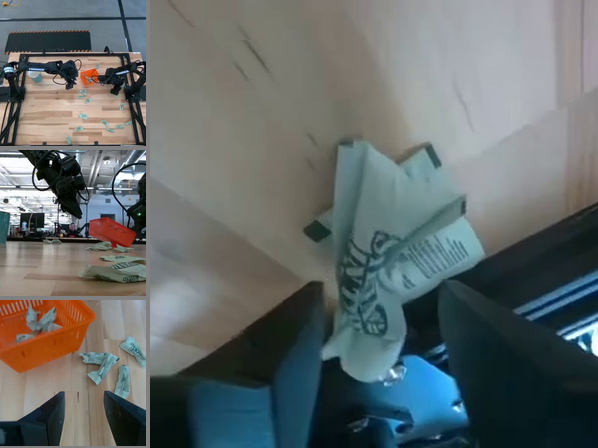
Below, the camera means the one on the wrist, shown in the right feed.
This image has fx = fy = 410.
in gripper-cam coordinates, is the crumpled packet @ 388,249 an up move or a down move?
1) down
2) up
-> 2
